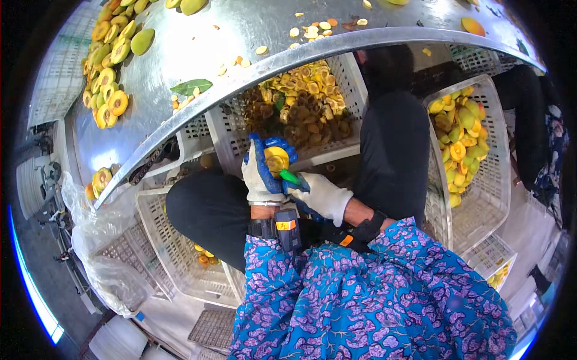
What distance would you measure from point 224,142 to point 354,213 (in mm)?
334

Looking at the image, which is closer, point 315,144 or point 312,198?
point 312,198

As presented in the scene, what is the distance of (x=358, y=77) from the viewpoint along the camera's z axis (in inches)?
12.01

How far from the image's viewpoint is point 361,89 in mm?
314

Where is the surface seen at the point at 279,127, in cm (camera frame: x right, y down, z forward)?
(-4.1, -19.2, 54.3)

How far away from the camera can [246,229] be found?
0.317 m

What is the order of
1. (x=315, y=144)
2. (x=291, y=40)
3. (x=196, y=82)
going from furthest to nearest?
(x=315, y=144) → (x=196, y=82) → (x=291, y=40)

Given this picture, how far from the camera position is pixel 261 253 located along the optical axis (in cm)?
29.8

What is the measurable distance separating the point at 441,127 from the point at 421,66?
1.007 feet

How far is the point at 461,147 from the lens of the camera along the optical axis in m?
0.405

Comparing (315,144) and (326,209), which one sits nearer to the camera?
(326,209)

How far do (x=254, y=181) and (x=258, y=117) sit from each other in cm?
34.7

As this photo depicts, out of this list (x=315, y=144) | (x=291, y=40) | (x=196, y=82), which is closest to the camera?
(x=291, y=40)

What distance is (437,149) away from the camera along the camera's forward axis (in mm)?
323

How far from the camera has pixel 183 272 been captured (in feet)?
2.335

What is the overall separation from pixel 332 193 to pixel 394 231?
12.0 cm

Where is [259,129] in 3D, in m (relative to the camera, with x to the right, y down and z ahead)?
(-0.109, -0.198, 0.572)

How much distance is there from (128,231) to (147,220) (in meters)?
0.265

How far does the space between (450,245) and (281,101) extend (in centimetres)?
70.3

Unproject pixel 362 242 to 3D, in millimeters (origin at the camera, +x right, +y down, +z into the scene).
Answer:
(121, 91, 299)

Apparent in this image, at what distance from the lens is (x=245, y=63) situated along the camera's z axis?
213mm

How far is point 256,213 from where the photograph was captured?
1.041 ft

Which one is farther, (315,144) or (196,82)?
(315,144)
